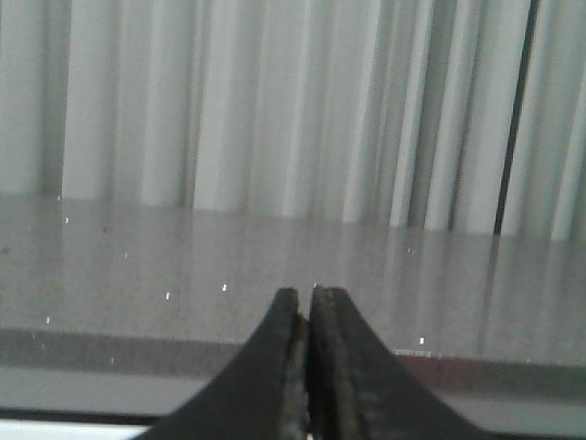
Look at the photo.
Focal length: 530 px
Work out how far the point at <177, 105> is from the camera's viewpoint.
111.8 centimetres
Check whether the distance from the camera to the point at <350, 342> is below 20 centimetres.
Yes
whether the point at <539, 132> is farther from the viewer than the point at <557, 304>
Yes
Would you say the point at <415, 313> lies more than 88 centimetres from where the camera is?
No
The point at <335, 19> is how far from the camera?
110.9 centimetres
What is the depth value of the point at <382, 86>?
113.0 centimetres
